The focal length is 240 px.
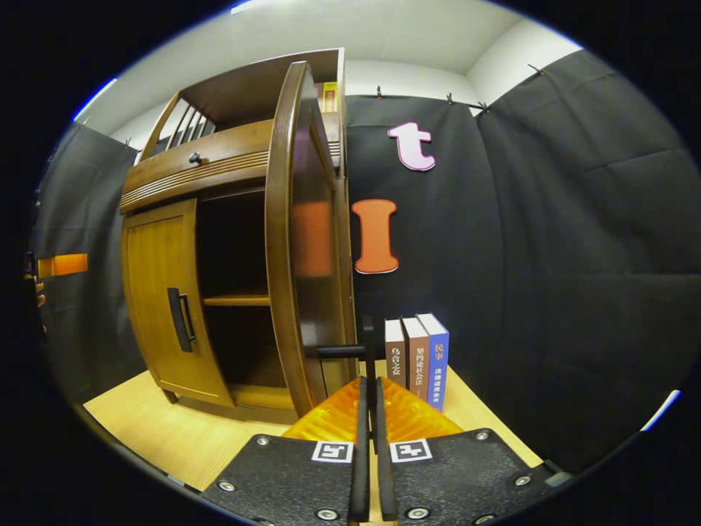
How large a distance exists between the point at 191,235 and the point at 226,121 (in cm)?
82.4

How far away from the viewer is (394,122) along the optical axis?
902mm

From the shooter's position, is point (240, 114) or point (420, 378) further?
point (240, 114)

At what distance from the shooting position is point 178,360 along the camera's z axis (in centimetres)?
38.9

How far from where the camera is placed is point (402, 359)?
404 mm

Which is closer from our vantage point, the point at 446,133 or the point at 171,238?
the point at 171,238

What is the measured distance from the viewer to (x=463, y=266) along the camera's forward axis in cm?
86.3

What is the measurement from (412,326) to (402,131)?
931 mm

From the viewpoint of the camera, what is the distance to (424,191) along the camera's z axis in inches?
34.94

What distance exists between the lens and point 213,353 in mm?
390

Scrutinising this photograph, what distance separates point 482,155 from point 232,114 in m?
1.140

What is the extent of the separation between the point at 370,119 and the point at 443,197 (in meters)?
0.543

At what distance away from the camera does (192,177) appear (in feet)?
1.163

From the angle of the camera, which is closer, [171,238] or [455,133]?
[171,238]

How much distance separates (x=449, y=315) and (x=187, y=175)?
99.7 centimetres

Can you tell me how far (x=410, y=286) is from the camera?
2.944 ft

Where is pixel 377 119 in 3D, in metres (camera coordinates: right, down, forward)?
(0.117, -0.769, 0.906)

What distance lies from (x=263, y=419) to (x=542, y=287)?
3.259 ft

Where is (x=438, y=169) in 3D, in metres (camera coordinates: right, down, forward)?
(0.369, -0.457, 0.884)

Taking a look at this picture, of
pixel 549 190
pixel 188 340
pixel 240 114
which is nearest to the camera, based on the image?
pixel 188 340

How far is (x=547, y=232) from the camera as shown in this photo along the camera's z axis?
59.7 centimetres

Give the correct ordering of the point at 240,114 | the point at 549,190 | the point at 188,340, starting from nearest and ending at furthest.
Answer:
the point at 188,340 < the point at 549,190 < the point at 240,114

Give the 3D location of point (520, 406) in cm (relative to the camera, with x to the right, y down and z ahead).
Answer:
(67.0, 64.9, 57.2)
